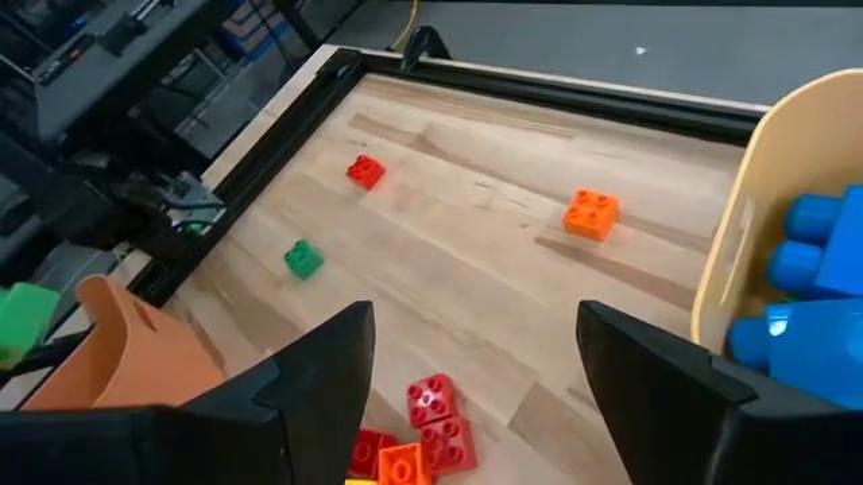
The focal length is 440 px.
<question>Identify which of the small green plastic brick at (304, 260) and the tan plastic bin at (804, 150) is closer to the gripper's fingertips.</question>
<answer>The tan plastic bin</answer>
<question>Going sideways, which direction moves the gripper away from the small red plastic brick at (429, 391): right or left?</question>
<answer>Right</answer>
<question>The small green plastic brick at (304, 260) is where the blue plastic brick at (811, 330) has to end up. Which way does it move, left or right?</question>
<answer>Left</answer>
